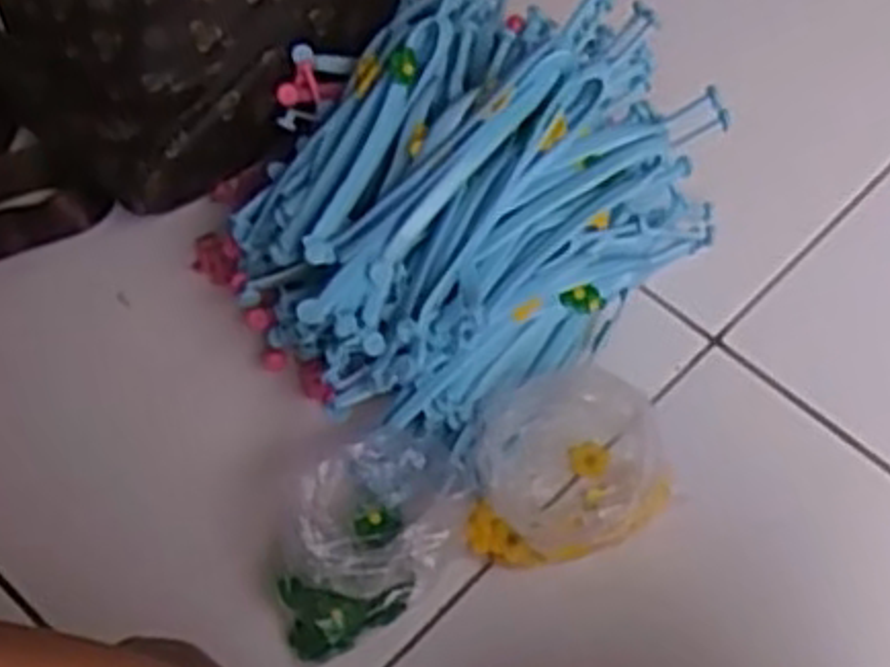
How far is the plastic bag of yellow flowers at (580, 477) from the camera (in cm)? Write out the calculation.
Endpoints: (478, 480), (671, 480)
Real span ≈ 10.7 cm
Apparent span = 671 - 478 = 193 px
Focal length ≈ 1230 px
Distance = focal length * real span / apparent span = 1230 * 10.7 / 193 = 68.2 cm
